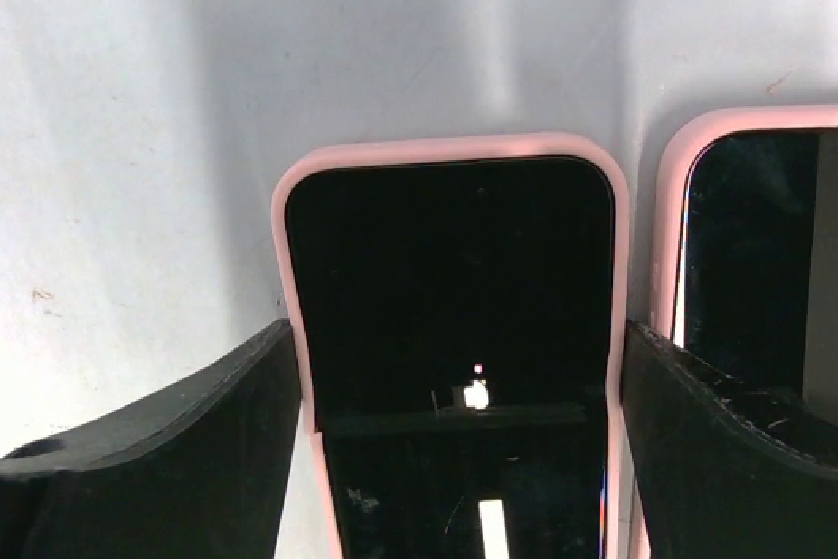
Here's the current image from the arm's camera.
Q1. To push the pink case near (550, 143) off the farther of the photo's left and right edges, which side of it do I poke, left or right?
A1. Right

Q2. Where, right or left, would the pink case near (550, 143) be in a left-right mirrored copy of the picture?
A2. Left

